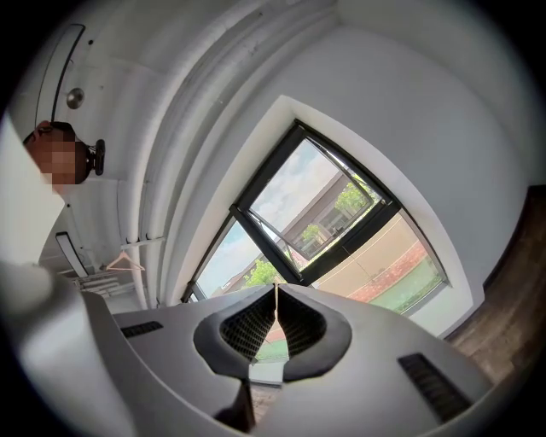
Query: Compared with the point at x=250, y=188, is the point at x=388, y=239 closer to the camera? Return a boolean.
Result: true
Query: Checking: how far is the point at x=246, y=200 from my camera right now?
Result: roughly 104.5 cm
Query: Tell me which of the point at x=189, y=168 and the point at x=197, y=238 is more distant from the lens.
Result: the point at x=197, y=238
Query: Report the depth value at the point at x=187, y=281.
Result: roughly 160.1 cm
Query: Please compute the straight-line distance between the point at x=246, y=200 and the point at x=189, y=168.
Result: roughly 49.0 cm
